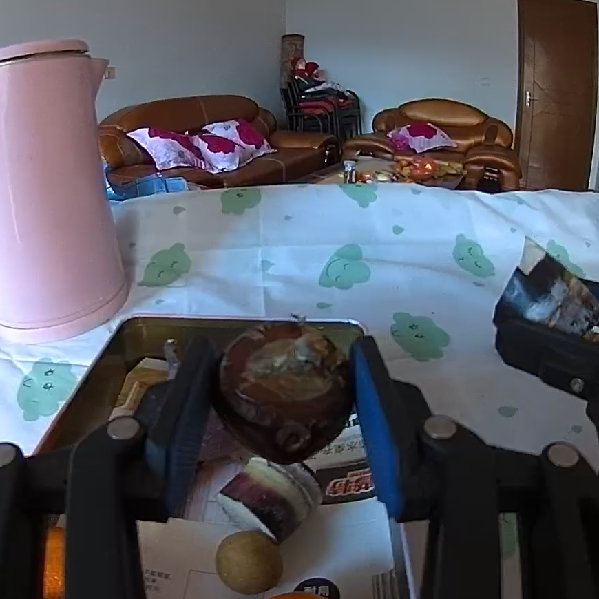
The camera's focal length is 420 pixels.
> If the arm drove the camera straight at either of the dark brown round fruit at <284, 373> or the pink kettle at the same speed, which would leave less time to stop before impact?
the dark brown round fruit
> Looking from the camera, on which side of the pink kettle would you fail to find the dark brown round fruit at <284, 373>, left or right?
left
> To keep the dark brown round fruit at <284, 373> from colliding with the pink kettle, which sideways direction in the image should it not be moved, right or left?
left
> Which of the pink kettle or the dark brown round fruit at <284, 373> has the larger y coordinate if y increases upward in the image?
the pink kettle
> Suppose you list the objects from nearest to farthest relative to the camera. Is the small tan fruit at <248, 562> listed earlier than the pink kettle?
yes
